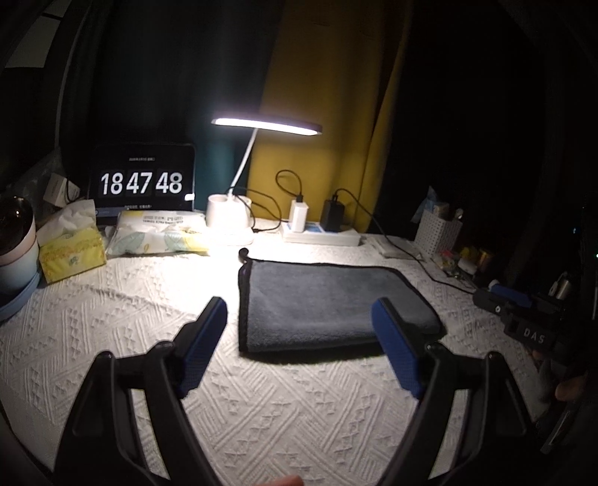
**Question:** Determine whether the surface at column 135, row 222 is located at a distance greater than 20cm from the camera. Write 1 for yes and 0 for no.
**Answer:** 1

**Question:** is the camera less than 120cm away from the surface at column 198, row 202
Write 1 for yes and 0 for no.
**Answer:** 1

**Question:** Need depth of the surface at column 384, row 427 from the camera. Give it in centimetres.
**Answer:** Roughly 16.0cm.

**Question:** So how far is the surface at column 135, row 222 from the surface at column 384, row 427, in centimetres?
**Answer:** Roughly 47.0cm.

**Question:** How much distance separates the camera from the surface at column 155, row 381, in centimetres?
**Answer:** The camera is 5.2cm from the surface at column 155, row 381.

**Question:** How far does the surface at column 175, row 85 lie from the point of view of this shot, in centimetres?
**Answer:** Somewhere near 36.4cm.

